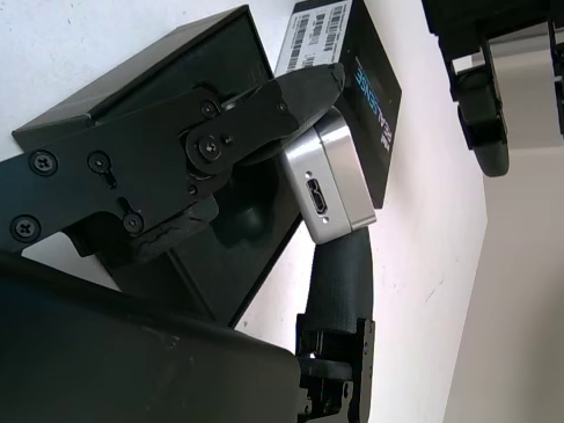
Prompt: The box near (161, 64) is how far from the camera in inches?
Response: From the viewpoint of this photo, the box near (161, 64) is 5.3 inches away.

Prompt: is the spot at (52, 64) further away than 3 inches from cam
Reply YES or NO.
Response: YES

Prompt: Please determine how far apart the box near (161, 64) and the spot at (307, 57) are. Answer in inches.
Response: A string stretched from the box near (161, 64) to the spot at (307, 57) would measure 5.1 inches.

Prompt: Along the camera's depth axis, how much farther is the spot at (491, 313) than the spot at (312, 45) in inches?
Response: Measured from the camera, the spot at (491, 313) sits behind the spot at (312, 45) by 27.4 inches.

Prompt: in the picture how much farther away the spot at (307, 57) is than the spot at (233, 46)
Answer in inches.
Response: Relative to the camera, the spot at (307, 57) is deeper than the spot at (233, 46) by 3.5 inches.

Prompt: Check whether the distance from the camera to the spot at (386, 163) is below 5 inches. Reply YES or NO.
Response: NO

